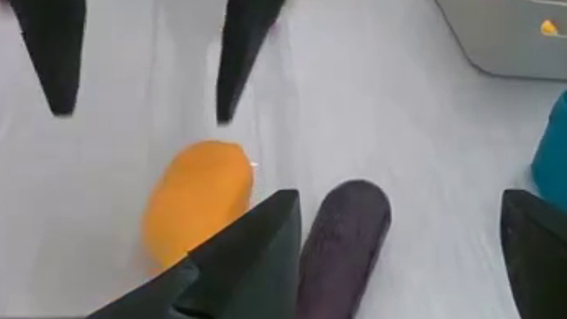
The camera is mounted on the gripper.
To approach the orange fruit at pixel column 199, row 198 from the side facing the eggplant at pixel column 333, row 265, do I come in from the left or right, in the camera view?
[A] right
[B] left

[A]

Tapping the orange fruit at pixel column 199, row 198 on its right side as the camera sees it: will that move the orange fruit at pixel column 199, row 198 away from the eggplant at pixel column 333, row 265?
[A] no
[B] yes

[B]

